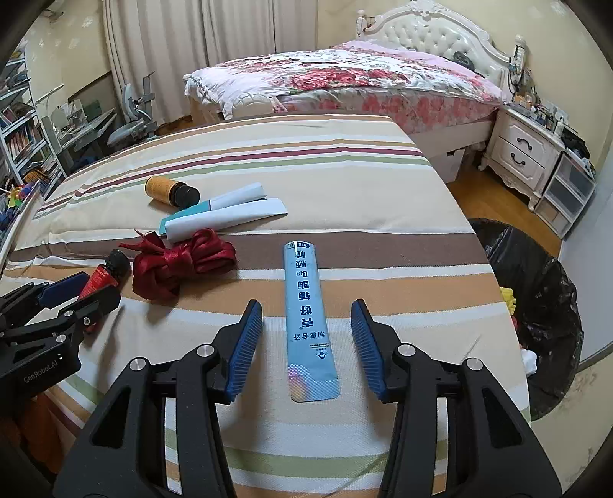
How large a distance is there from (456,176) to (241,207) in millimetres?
1503

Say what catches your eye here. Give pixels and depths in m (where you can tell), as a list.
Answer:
- striped table [345,172]: 0.207 m
- bed [364,80]: 0.566 m
- light blue sachet [308,325]: 0.118 m
- black bag [536,298]
- white nightstand [525,153]
- crumpled red ribbon [176,264]: 0.126 m

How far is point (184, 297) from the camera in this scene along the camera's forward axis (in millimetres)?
134

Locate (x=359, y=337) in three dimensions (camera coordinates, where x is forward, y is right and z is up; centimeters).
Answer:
(10.3, 2.4, -4.2)

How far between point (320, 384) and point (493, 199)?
5.239 ft

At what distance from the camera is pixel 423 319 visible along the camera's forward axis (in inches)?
4.57

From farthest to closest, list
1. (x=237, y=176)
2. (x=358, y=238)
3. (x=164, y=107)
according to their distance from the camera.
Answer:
(x=164, y=107)
(x=237, y=176)
(x=358, y=238)

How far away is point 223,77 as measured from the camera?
0.65 m

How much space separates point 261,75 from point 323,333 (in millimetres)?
687

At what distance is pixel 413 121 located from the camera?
731 mm

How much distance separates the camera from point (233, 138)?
0.919 feet

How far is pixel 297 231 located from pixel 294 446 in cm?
13.2

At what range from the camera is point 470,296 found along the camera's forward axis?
121 millimetres

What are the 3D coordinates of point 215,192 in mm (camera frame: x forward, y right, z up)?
(202, -84, 50)

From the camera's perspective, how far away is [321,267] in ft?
0.47

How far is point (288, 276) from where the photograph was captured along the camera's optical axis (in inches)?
5.41

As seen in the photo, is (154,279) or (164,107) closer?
(154,279)

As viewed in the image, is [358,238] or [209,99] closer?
[358,238]
